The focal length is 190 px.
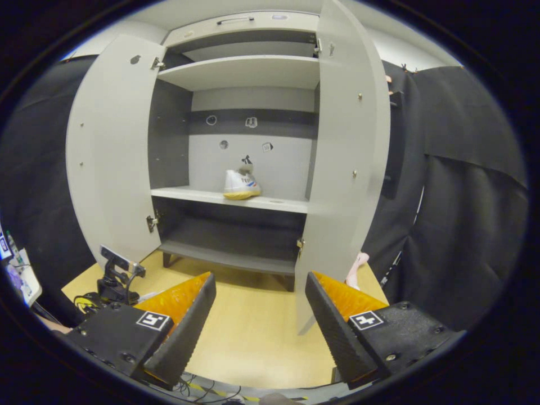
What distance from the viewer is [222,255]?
0.513 meters

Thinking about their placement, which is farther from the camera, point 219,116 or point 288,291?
point 219,116

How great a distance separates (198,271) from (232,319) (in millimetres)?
254

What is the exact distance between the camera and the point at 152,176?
0.469 meters

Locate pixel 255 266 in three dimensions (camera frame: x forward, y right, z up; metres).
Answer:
(0.478, -0.040, -0.203)

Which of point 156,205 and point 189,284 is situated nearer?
point 189,284

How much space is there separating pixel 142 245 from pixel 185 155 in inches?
16.70

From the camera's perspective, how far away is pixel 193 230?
640mm

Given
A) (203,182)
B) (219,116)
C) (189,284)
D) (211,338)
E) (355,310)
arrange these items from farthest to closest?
(203,182)
(219,116)
(211,338)
(189,284)
(355,310)

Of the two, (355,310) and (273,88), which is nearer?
(355,310)

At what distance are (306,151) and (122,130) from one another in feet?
1.947

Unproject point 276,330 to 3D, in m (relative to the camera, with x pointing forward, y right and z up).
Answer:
(0.360, 0.024, -0.379)

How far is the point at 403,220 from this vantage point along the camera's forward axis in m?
0.870

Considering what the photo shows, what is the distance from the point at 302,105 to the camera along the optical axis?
22.34 inches

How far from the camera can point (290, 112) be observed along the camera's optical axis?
58.3 cm

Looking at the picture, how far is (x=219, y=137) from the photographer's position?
0.641m

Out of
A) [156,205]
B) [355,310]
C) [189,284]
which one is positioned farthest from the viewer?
[156,205]

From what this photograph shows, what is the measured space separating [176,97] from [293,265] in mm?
754

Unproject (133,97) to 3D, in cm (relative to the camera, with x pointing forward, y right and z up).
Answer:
(27.9, -33.9, 31.1)

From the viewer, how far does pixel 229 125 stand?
62.1cm

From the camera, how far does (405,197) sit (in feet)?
2.708

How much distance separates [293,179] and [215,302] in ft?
1.805

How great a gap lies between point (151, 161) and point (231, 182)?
0.929 ft
